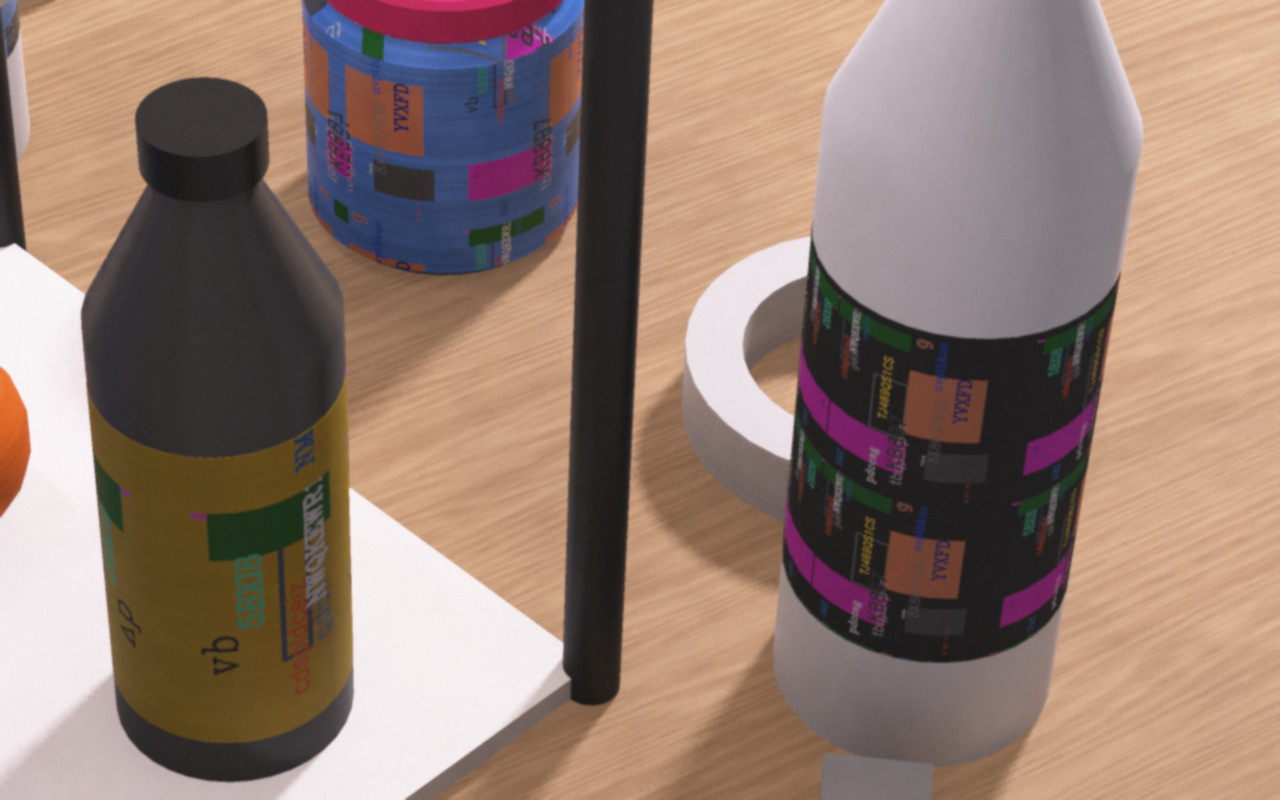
(1) Roughly how far is the bottle at [220, 452] from the spot at pixel [862, 618] in the actual scene?
Solution: 7.0 in
(2) Does the bottle at [220, 452] sit beyond the 20 in mark from the camera?
Solution: yes
(3) Which object, the spot at pixel [833, 264] or the spot at pixel [112, 103], has more distance to the camera?
Solution: the spot at pixel [112, 103]
(4) Report the depth value at the spot at pixel [995, 516].
Solution: 33.3 in
